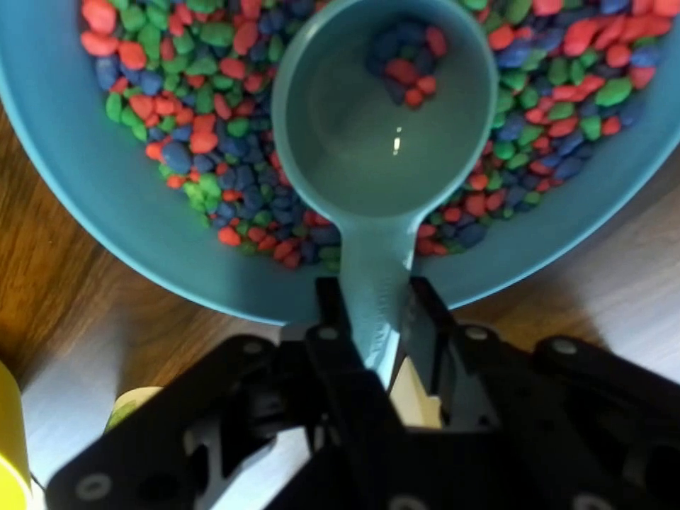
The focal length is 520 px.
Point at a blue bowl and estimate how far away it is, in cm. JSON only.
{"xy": [60, 113], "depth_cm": 14.2}
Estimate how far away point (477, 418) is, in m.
0.103
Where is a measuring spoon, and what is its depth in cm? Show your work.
Position in the image: (377, 178)
Opposite edges: (273, 133), (444, 202)
Apparent size = √((444 − 273)² + (202 − 133)²) = 184 px
Physical size ≈ 5.3 cm
Distance = focal length × physical size ÷ apparent size = 520 × 5.3 ÷ 184 = 15.0 cm
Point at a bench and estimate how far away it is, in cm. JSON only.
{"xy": [661, 305], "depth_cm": 27.6}
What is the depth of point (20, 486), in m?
0.258
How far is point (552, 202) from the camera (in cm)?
16.9
